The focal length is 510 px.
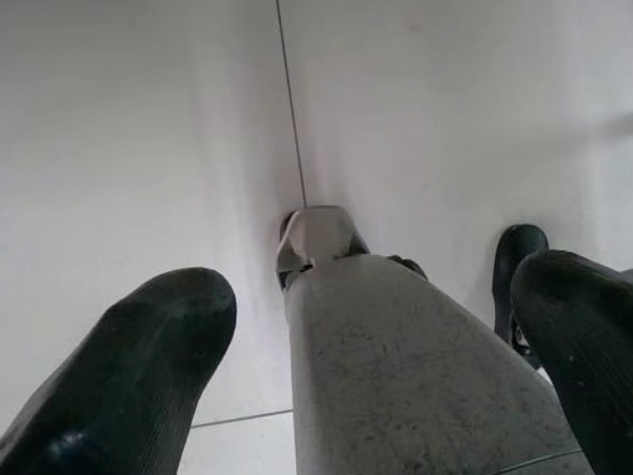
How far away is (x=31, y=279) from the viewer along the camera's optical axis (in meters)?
0.630

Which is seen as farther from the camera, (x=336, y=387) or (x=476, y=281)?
(x=476, y=281)

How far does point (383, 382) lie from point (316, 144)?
1.727 feet

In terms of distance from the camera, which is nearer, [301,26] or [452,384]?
[452,384]

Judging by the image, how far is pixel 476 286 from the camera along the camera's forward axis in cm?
65.6

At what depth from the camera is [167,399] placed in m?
0.074

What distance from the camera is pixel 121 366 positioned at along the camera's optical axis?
67 millimetres

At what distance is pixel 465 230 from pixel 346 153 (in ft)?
0.599

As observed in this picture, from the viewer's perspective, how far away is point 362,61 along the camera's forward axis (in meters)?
0.619

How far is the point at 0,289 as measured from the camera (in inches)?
24.89

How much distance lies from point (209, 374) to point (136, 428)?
0.031 meters

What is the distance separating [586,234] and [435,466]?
661mm

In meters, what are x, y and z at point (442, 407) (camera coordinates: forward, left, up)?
(0.107, -0.026, -0.036)

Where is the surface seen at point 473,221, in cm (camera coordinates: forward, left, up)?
(64.8, -20.1, 2.0)

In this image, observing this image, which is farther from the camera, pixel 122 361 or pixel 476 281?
pixel 476 281

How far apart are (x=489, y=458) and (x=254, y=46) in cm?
58.8

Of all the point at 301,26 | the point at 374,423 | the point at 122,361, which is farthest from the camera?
the point at 301,26

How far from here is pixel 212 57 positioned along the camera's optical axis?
0.602 metres

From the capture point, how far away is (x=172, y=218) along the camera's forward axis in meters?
0.619

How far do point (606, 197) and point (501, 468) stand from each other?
26.51 inches

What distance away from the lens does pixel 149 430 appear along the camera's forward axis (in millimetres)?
68

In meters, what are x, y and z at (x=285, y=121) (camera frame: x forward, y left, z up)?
(0.618, 0.038, 0.141)

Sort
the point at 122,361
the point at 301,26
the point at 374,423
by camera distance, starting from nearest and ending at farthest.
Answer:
1. the point at 122,361
2. the point at 374,423
3. the point at 301,26
